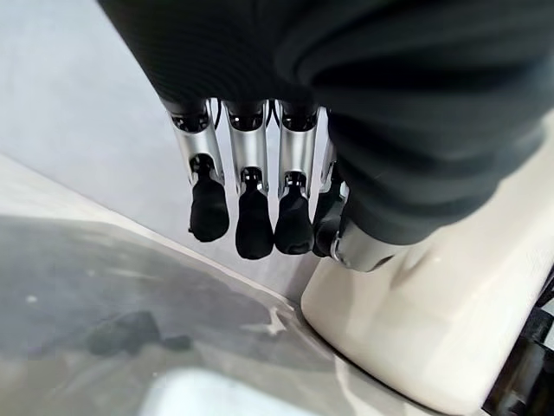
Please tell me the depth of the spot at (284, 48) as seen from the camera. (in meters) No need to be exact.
0.05
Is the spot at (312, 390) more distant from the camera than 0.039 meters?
Yes.
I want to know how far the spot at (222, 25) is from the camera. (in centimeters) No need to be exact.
5
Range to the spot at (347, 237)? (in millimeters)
94
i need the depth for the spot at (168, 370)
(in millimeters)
67
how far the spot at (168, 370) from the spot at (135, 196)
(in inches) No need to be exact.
5
